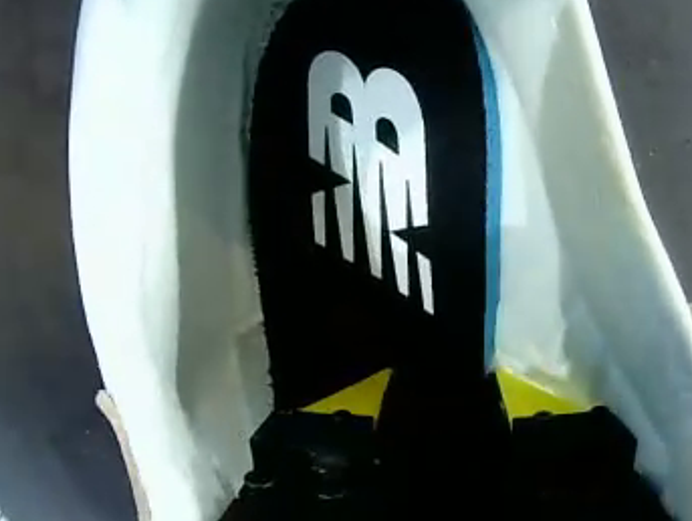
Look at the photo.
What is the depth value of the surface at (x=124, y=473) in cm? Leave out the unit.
16.5
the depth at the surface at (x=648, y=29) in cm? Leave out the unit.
11.3
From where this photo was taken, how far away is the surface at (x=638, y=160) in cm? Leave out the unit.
12.2
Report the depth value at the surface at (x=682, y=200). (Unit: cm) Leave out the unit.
12.3
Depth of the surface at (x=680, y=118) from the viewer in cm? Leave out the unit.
11.7
